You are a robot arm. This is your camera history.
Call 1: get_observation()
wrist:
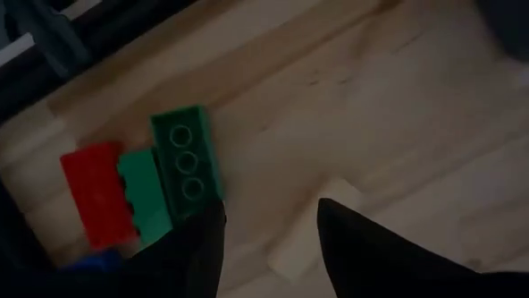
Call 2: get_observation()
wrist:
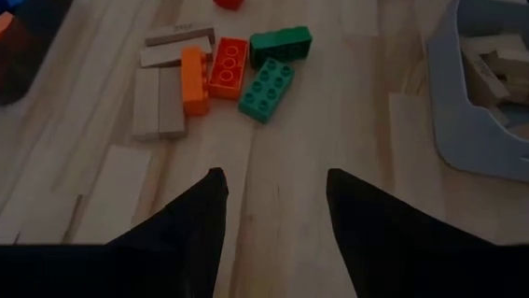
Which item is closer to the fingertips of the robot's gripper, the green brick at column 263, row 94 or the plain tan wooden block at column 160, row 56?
The green brick.
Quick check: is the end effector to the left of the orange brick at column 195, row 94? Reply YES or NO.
NO.
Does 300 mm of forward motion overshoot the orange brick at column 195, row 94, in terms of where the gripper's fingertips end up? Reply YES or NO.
YES.
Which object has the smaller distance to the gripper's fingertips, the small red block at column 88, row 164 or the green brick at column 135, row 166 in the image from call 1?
The green brick.
